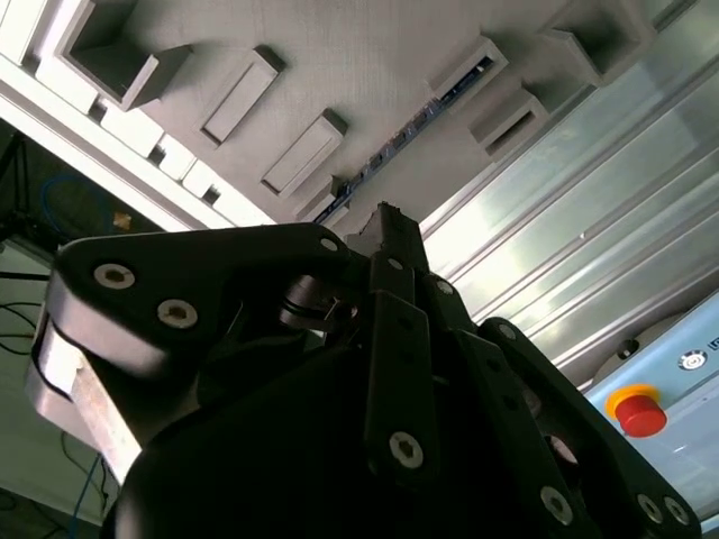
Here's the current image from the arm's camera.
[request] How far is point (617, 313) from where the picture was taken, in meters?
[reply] Approximately 0.320 m.
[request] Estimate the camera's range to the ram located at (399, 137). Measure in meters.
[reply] Maybe 0.243 m.
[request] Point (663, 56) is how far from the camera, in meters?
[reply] Close to 0.231 m.
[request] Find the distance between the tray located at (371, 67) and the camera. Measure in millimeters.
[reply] That's 234 mm.
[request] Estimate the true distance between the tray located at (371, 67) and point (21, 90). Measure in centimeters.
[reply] Roughly 20.3 cm.
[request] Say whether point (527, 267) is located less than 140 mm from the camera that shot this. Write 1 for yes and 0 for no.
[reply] 0
